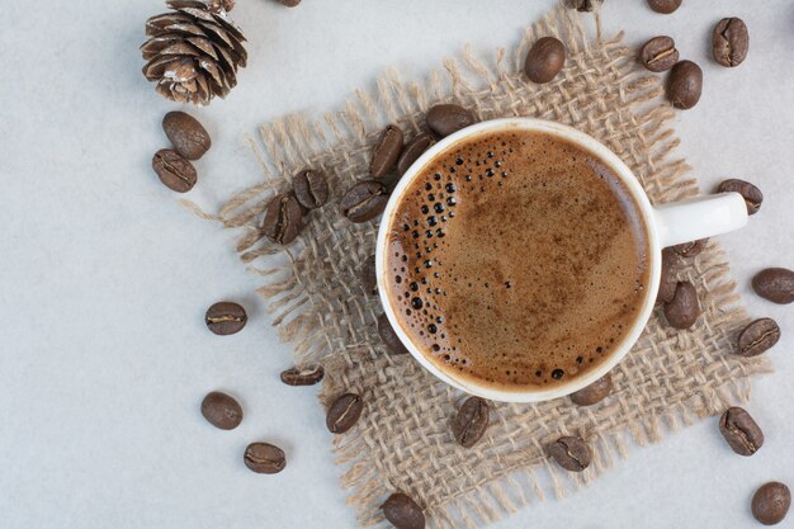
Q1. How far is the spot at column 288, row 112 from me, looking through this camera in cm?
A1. 43.2

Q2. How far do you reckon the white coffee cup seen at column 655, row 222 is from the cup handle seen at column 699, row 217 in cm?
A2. 1.4

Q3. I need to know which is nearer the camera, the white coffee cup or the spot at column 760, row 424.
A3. white coffee cup

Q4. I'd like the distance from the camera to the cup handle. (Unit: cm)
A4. 37.3

